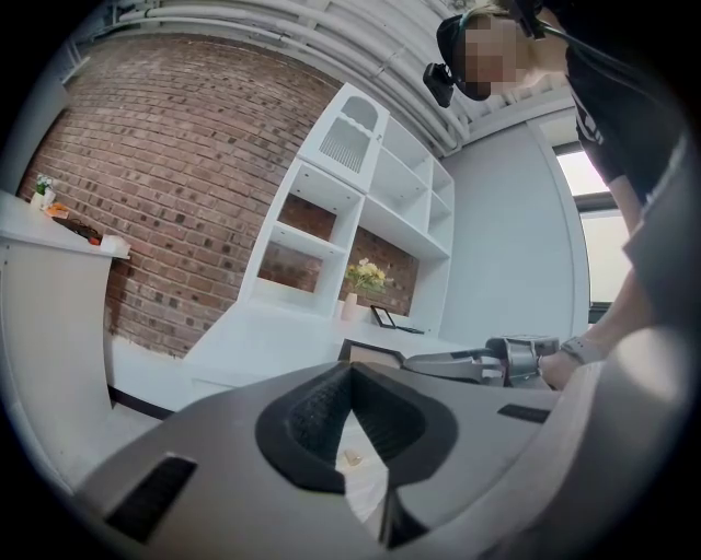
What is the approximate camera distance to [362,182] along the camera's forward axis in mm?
581

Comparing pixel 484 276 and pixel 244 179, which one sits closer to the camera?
pixel 244 179

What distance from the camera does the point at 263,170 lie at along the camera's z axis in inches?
26.67

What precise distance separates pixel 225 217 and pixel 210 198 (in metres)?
0.116

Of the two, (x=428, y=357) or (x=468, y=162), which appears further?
(x=468, y=162)

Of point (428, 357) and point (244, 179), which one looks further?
point (244, 179)

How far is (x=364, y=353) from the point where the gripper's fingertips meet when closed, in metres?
0.144

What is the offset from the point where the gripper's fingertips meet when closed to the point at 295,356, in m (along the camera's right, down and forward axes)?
(-0.079, 0.048, 0.089)

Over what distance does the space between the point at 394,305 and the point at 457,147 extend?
1.671 m

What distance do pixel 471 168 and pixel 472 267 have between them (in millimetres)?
1045

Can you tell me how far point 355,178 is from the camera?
56.8cm

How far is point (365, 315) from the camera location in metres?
0.876

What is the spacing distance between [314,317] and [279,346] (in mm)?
297

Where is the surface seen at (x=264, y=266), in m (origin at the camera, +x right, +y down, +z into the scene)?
(-0.385, -0.056, 0.699)

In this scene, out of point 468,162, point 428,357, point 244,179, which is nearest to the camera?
point 428,357

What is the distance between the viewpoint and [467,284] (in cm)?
110.4

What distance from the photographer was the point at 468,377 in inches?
4.89

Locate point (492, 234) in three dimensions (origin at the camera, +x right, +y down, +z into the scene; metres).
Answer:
(1.093, -0.339, 1.014)

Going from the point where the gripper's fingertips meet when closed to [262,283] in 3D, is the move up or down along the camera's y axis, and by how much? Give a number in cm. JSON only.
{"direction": "up", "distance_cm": 3.2}

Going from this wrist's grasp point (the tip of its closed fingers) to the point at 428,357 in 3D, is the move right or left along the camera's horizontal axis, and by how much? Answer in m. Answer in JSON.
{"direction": "right", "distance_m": 0.083}

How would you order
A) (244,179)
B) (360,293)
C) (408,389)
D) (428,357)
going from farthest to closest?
1. (360,293)
2. (244,179)
3. (428,357)
4. (408,389)

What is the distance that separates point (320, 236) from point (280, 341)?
683 millimetres

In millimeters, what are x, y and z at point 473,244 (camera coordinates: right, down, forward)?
(992, -275, 1129)

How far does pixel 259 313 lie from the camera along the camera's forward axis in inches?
13.80

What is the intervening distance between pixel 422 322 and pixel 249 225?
3.607ft

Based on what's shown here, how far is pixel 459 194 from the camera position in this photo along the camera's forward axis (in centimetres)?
131.3

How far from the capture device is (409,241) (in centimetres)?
89.7
